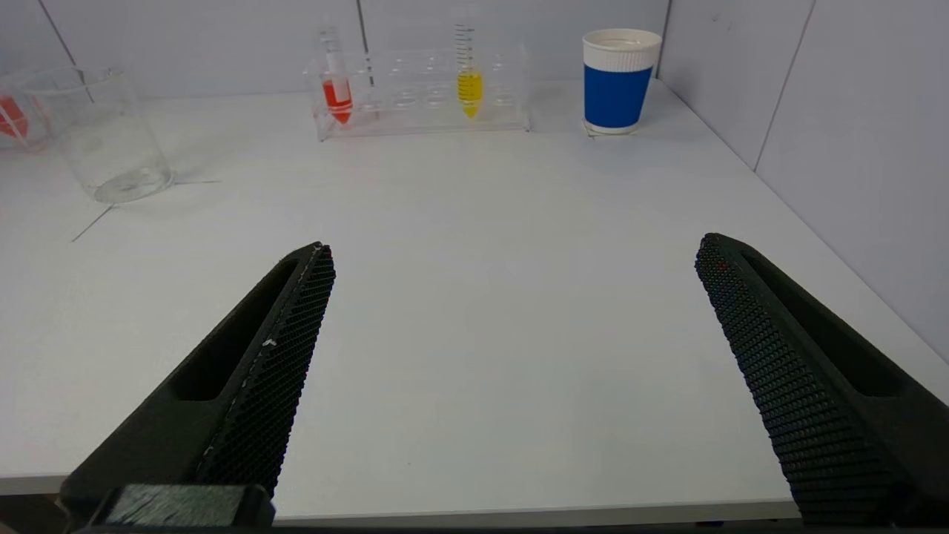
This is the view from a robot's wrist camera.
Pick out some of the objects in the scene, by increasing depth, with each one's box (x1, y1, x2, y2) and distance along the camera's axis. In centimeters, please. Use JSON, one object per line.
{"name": "clear glass beaker", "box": [19, 67, 173, 204], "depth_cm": 40.1}
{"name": "blue paper cup", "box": [583, 29, 662, 134], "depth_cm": 46.3}
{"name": "tube with yellow liquid", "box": [454, 20, 483, 119], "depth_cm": 50.9}
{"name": "tube with red liquid", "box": [318, 26, 352, 125], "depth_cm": 51.5}
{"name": "clear test tube rack", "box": [305, 46, 531, 142], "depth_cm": 54.4}

